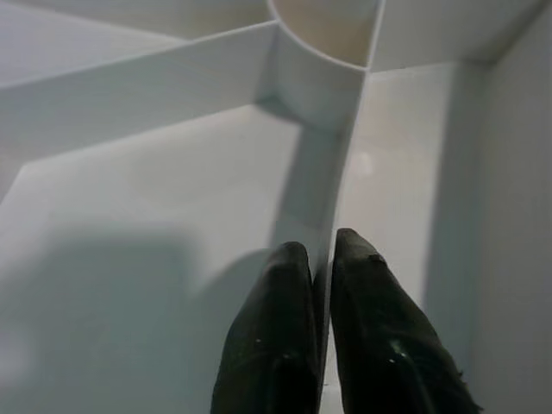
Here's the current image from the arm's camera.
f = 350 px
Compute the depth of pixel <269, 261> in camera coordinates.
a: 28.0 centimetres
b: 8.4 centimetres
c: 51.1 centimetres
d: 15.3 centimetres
b
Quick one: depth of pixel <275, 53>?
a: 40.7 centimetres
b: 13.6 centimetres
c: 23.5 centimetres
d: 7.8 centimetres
b
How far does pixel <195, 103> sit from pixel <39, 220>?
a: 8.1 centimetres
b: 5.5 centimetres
a
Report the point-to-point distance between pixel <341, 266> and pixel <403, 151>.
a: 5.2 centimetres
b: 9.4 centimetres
b
